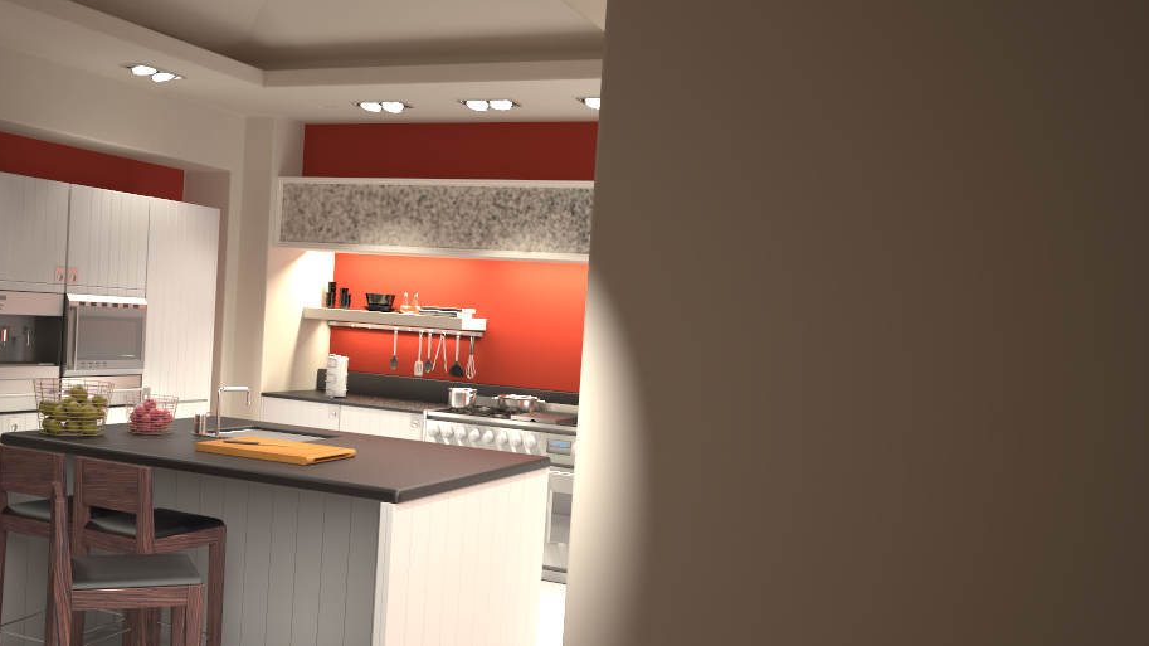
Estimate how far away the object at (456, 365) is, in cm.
832.9
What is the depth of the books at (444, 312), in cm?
815.2
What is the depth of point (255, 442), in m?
4.829
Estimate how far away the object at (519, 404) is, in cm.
781.2
